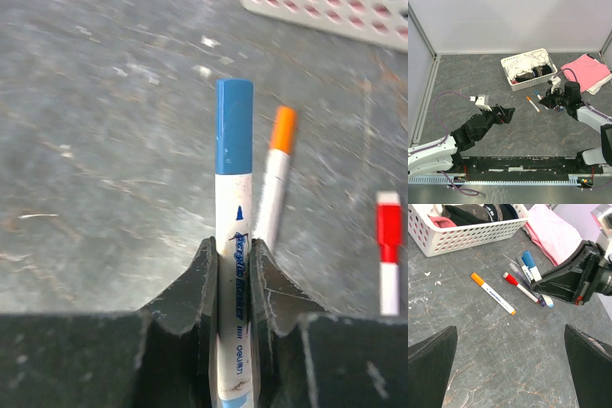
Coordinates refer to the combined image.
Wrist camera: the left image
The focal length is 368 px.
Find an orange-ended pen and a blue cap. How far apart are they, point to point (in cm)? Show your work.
Orange-ended pen: at (277, 165), depth ~ 23.3 cm
Blue cap: at (234, 127), depth ~ 11.7 cm
Difference across the image ~ 2.6 cm
Depth difference = 23.3 - 11.7 = 11.6 cm
Distance = sqrt(difference across the image**2 + depth difference**2) = sqrt(2.6**2 + 11.6**2) = 11.9 cm
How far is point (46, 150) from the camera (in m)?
0.299
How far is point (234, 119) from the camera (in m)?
0.117
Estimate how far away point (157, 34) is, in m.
0.292
